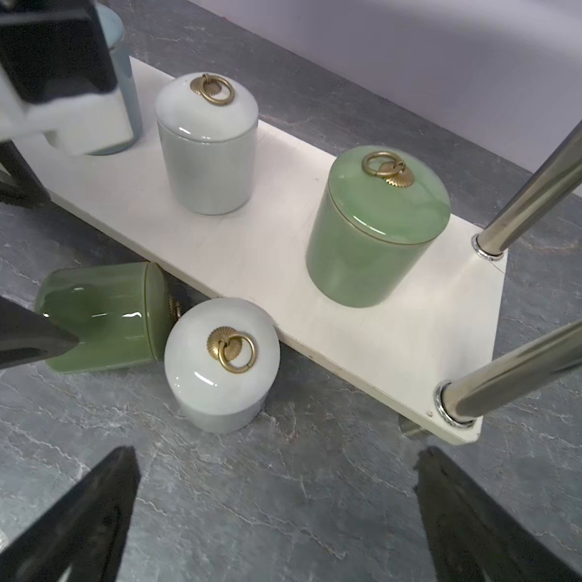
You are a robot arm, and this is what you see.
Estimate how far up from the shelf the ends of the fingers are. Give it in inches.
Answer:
I'd estimate 4.6 in.
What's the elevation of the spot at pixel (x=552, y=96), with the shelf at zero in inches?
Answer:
It's 0.7 in up.
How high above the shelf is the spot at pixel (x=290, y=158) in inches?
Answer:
It's 0.0 in up.
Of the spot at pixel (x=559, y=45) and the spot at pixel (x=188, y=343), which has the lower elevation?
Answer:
The spot at pixel (x=188, y=343) is lower.
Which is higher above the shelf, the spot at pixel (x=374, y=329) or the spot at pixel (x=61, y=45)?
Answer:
The spot at pixel (x=61, y=45) is higher.
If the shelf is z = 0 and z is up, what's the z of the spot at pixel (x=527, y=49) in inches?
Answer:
It's 2.0 in up.
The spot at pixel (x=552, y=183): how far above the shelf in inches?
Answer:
Its height is 3.0 in.
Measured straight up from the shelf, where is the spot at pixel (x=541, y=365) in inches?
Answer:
Its height is 3.4 in.
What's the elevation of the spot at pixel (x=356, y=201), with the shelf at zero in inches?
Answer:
It's 3.4 in up.
